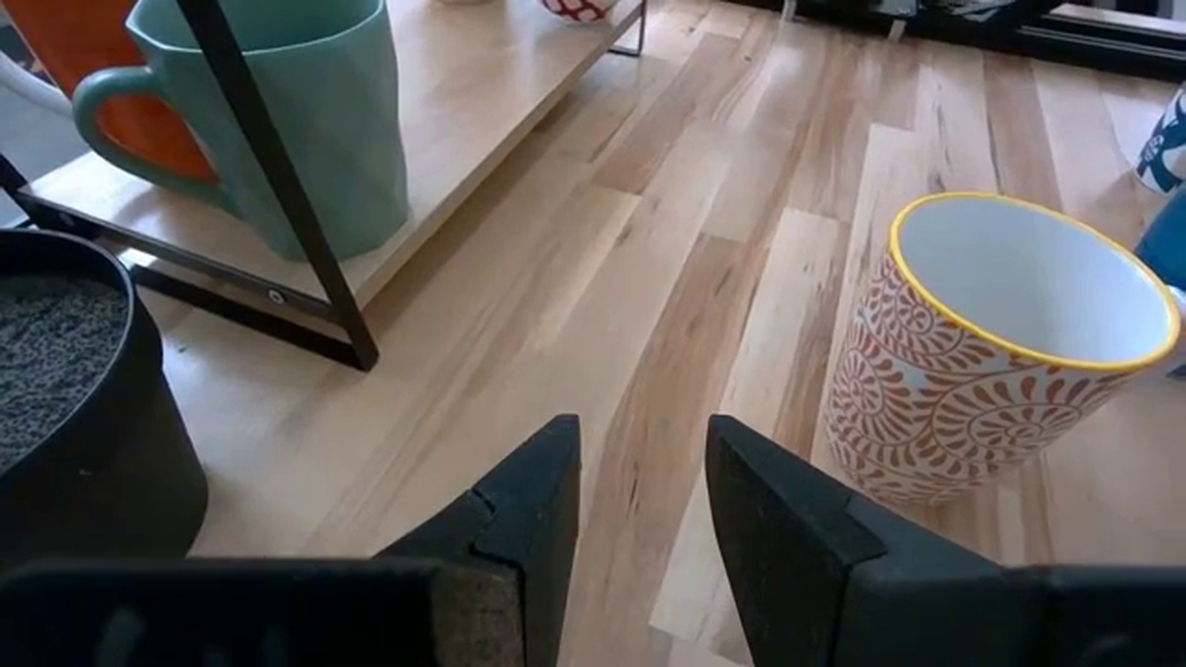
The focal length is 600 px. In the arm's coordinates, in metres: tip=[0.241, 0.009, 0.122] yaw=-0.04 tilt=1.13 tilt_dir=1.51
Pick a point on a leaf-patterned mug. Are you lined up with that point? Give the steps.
Leaf-patterned mug: pixel (990, 352)
Where the gripper would land, going straight down: below the picture
Error right in the picture ≈ 0.107 m
Error up in the picture ≈ 0.056 m
Picture right, in the arm's axes = (cos(yaw), sin(yaw)) = (cos(-0.04), sin(-0.04)) = (0.999, -0.040)
Picture up, in the arm's axes = (-sin(yaw), cos(yaw)) = (0.040, 0.999)
Move = error right × picture right + error up × picture up = 0.107 × (0.999, -0.040) + 0.056 × (0.040, 0.999) = (0.109, 0.052) m
New position = tip + move = (0.241, 0.009) + (0.109, 0.052) = (0.350, 0.061) m
Length of the move = √(0.109² + 0.052²) = 0.121 m
Lined up (within 0.02 m)? 0.121 ≥ 0.02, so no
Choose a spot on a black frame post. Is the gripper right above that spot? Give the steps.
Black frame post: pixel (278, 176)
Where the gripper would land, going straight down: below the picture
Error right in the picture ≈ -0.114 m
Error up in the picture ≈ 0.111 m
Picture right, in the arm's axes = (cos(yaw), sin(yaw)) = (cos(-0.04), sin(-0.04)) = (0.999, -0.040)
Picture up, in the arm's axes = (-sin(yaw), cos(yaw)) = (0.040, 0.999)
Move = error right × picture right + error up × picture up = -0.114 × (0.999, -0.040) + 0.111 × (0.040, 0.999) = (-0.109, 0.115) m
New position = tip + move = (0.241, 0.009) + (-0.109, 0.115) = (0.132, 0.124) m
Length of the move = √((-0.109)² + 0.115²) = 0.158 m
Lined up (within 0.02 m)? 0.158 ≥ 0.02, so no
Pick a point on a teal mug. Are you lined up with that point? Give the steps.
Teal mug: pixel (295, 112)
Where the gripper would land, going straight down: below the picture
Error right in the picture ≈ -0.119 m
Error up in the picture ≈ 0.147 m
Picture right, in the arm's axes = (cos(yaw), sin(yaw)) = (cos(-0.04), sin(-0.04)) = (0.999, -0.040)
Picture up, in the arm's axes = (-sin(yaw), cos(yaw)) = (0.040, 0.999)
Move = error right × picture right + error up × picture up = -0.119 × (0.999, -0.040) + 0.147 × (0.040, 0.999) = (-0.113, 0.152) m
New position = tip + move = (0.241, 0.009) + (-0.113, 0.152) = (0.128, 0.161) m
Length of the move = √((-0.113)² + 0.152²) = 0.189 m
Lined up (within 0.02 m)? 0.189 ≥ 0.02, so no
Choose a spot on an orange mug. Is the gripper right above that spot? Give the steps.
Orange mug: pixel (84, 54)
Where the gripper would land, going straight down: below the picture
Error right in the picture ≈ -0.228 m
Error up in the picture ≈ 0.201 m
Picture right, in the arm's axes = (cos(yaw), sin(yaw)) = (cos(-0.04), sin(-0.04)) = (0.999, -0.040)
Picture up, in the arm's axes = (-sin(yaw), cos(yaw)) = (0.040, 0.999)
Move = error right × picture right + error up × picture up = -0.228 × (0.999, -0.040) + 0.201 × (0.040, 0.999) = (-0.220, 0.210) m
New position = tip + move = (0.241, 0.009) + (-0.220, 0.210) = (0.021, 0.219) m
Length of the move = √((-0.220)² + 0.210²) = 0.304 m
Lined up (within 0.02 m)? 0.304 ≥ 0.02, so no
